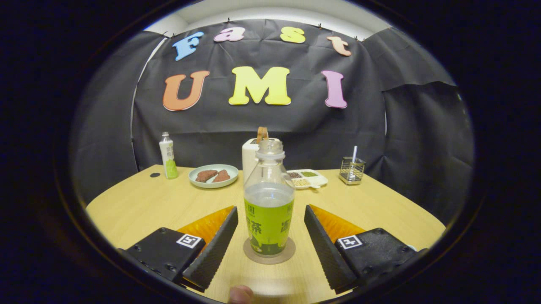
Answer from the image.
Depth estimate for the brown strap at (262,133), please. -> about 45.6 cm
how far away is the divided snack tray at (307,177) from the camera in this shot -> about 48.7 cm
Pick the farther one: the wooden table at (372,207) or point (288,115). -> point (288,115)
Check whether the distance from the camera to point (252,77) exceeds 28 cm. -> yes
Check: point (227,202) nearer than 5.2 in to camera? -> no
